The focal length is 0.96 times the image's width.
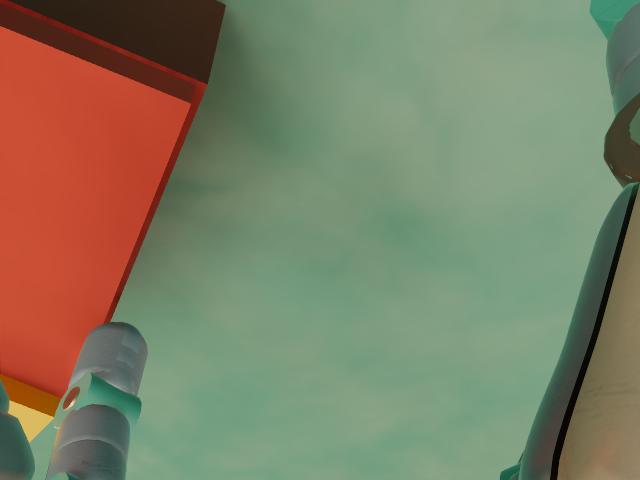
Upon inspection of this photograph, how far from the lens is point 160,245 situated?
0.676 feet

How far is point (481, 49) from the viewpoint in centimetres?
16.6

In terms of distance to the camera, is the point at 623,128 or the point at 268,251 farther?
the point at 268,251

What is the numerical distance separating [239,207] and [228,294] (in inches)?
1.56

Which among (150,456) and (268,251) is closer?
(268,251)

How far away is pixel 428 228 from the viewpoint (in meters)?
0.20

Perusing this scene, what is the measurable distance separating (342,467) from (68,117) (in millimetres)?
236

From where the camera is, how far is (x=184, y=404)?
263 mm

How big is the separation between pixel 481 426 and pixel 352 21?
0.20 m

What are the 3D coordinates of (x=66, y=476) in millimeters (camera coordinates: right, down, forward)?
(-46, 43, 113)

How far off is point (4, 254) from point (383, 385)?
167 mm

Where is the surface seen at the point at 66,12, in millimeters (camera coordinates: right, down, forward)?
(-48, -43, 116)

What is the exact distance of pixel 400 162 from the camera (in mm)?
188

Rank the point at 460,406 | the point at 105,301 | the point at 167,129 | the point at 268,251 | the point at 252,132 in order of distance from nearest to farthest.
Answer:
the point at 167,129, the point at 105,301, the point at 252,132, the point at 268,251, the point at 460,406

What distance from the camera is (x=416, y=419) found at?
277 millimetres

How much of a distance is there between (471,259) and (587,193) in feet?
0.14

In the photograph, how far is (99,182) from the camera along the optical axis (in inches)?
4.94

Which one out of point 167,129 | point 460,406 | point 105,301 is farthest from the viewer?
point 460,406

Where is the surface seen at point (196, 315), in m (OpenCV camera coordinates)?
(-0.046, 0.028, 0.228)

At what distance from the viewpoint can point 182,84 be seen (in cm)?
11.9

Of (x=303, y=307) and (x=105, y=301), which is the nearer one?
(x=105, y=301)

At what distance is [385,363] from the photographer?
250mm

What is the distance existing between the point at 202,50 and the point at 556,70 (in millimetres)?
99
